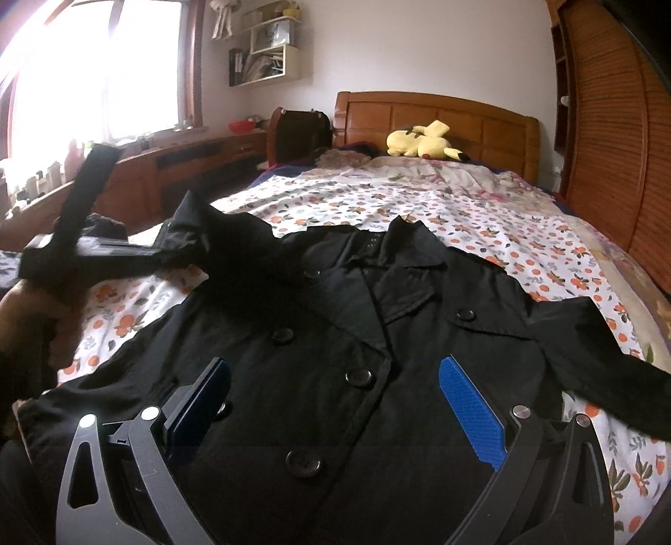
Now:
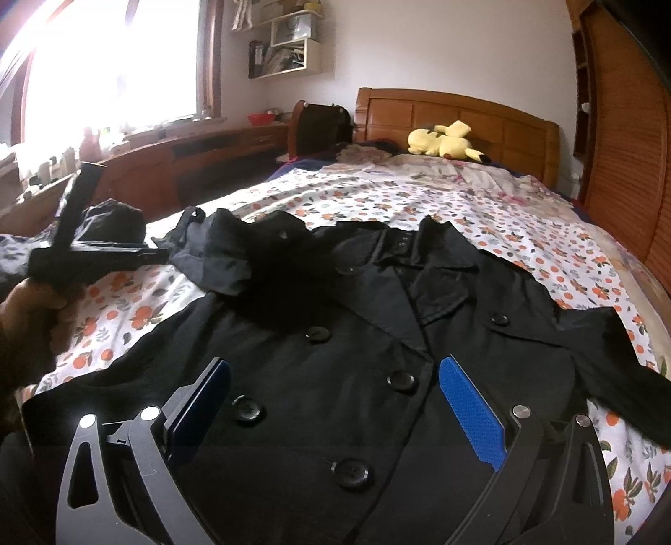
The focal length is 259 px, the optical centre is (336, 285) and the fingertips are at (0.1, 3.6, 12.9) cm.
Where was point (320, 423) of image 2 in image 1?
[280, 419]
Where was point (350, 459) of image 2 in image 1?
[305, 451]
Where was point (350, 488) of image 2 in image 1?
[304, 478]
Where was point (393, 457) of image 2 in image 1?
[346, 449]
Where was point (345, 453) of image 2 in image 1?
[302, 446]
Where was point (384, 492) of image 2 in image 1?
[337, 483]
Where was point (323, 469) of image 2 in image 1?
[280, 460]
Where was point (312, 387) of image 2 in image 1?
[274, 386]
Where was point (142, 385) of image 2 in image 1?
[125, 388]
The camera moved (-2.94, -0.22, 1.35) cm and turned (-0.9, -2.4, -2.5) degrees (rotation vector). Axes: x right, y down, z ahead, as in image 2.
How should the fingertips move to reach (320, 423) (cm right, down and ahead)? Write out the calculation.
In image 1: (280, 419)
Lens distortion: too large to triangulate
Estimated depth: about 17.1 cm
Right of the camera: about -1.2 cm
Down from the camera: about 10.2 cm
From the fingertips = (right, down, depth) - fingertips = (-1.2, 10.2, 17.1) - (0.1, 3.6, 12.9) = (-1.3, 6.6, 4.2) cm
Between the fingers? no
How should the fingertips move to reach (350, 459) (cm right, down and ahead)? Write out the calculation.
In image 1: (305, 451)
Lens distortion: too large to triangulate
Estimated depth: about 14.3 cm
Right of the camera: about 1.0 cm
Down from the camera: about 11.6 cm
From the fingertips = (right, down, depth) - fingertips = (1.0, 11.6, 14.3) - (0.1, 3.6, 12.9) = (0.9, 8.0, 1.4) cm
Between the fingers? no
